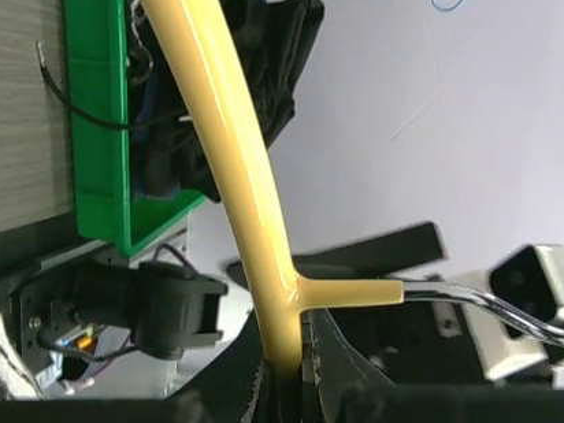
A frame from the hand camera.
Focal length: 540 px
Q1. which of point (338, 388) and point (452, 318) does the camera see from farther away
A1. point (452, 318)

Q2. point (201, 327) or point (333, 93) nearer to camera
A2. point (201, 327)

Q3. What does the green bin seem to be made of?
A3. Plastic

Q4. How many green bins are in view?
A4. One

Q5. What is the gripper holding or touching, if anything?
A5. The gripper seems to be holding a yellow plastic hanger with a metal hook.

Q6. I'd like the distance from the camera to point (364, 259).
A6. about 27.9 centimeters

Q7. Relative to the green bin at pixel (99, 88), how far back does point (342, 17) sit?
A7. about 26.0 centimeters

